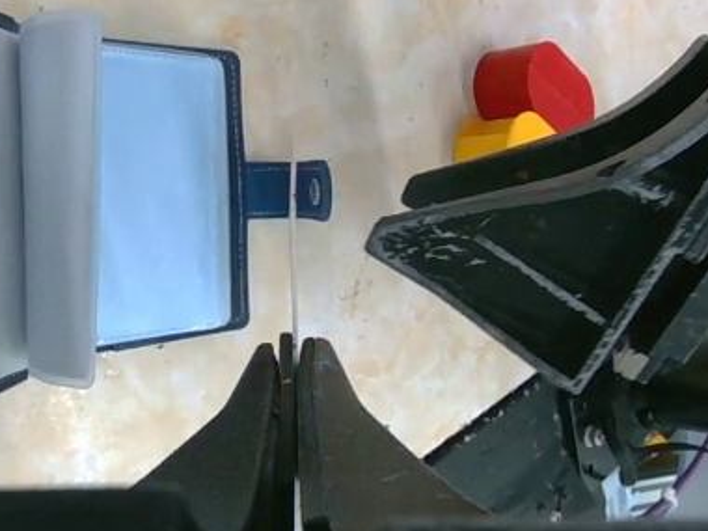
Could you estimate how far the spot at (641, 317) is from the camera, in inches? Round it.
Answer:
Around 10 inches.
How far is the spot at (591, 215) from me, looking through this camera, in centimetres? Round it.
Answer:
Around 24 centimetres.
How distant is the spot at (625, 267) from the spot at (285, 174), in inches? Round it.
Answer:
Around 5 inches.
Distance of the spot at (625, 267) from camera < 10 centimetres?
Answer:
No.
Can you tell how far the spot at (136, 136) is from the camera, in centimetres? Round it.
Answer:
Around 26 centimetres.
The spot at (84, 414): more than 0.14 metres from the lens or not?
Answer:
Yes.
